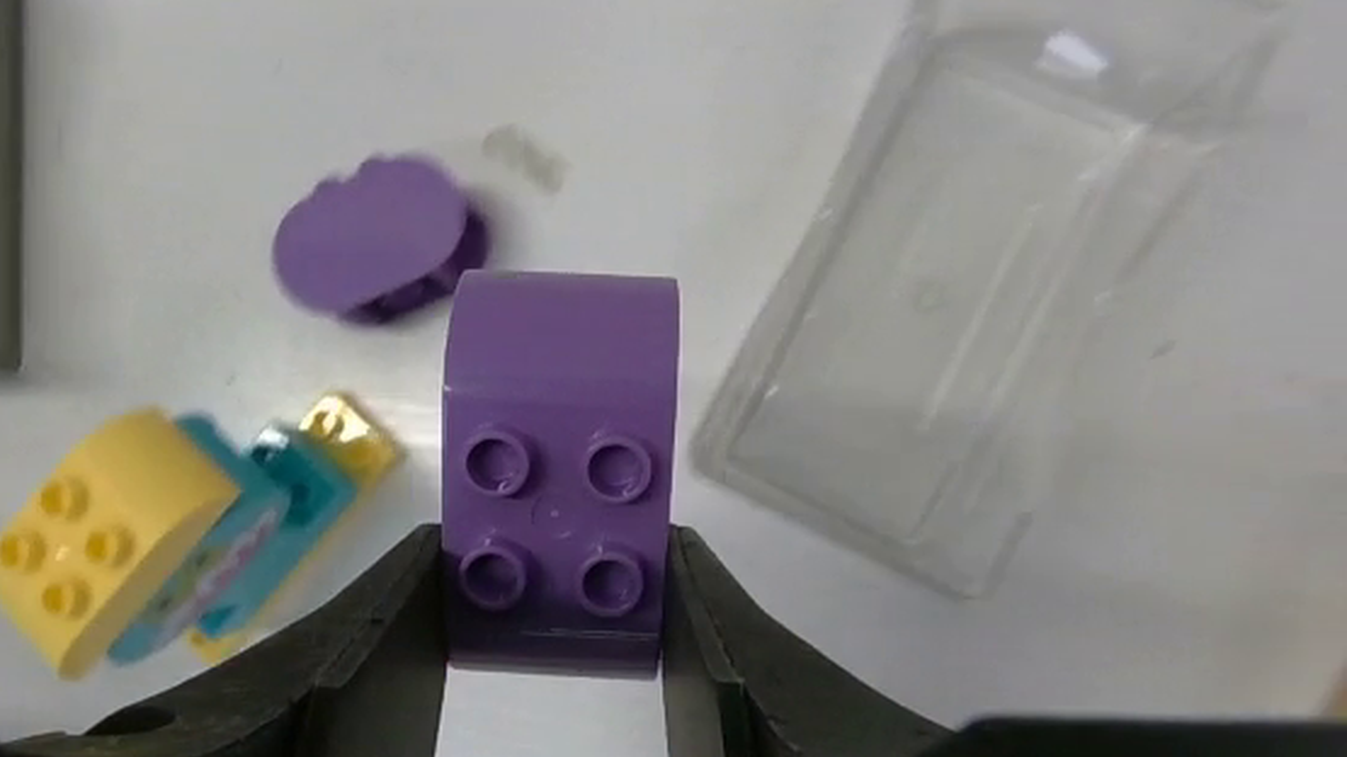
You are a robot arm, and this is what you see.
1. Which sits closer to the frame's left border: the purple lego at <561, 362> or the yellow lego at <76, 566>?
The yellow lego.
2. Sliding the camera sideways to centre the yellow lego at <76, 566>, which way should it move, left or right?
Left.
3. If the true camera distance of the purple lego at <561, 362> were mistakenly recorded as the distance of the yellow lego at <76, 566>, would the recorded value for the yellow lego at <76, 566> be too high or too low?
Too low.
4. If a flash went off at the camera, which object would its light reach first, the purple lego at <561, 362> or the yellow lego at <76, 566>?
The purple lego.
